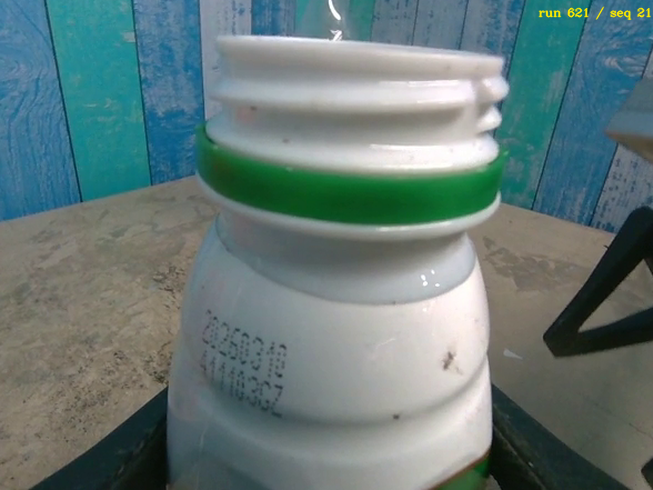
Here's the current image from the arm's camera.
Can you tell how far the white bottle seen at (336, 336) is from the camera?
approx. 5.0 cm
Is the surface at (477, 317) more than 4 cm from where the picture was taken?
yes
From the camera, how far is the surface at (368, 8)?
approx. 72.6 cm
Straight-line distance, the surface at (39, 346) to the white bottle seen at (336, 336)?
approx. 30.6 cm
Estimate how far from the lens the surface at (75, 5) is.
approx. 45.1 cm
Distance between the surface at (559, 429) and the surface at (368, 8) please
approx. 69.7 cm
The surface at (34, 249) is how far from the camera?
approx. 39.5 cm
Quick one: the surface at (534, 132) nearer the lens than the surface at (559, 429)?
no
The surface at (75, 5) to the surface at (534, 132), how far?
approx. 60.5 cm
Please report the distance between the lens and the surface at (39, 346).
approx. 28.3 cm
